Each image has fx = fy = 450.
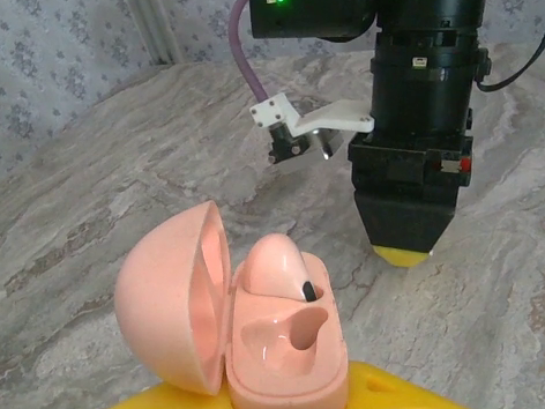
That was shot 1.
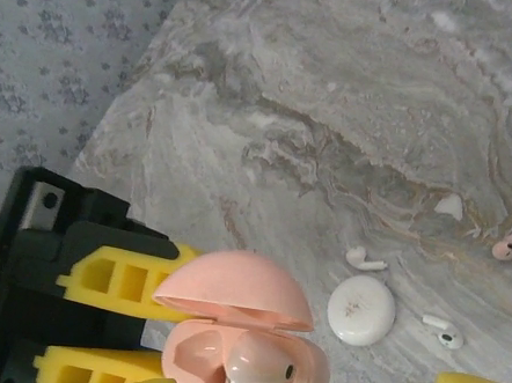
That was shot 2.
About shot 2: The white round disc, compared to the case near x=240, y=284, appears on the right side in the image.
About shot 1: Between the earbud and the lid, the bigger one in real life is the lid.
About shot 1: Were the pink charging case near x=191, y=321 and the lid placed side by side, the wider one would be the pink charging case.
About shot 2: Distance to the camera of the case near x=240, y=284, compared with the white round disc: closer.
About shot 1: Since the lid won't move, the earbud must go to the left in the image to meet it.
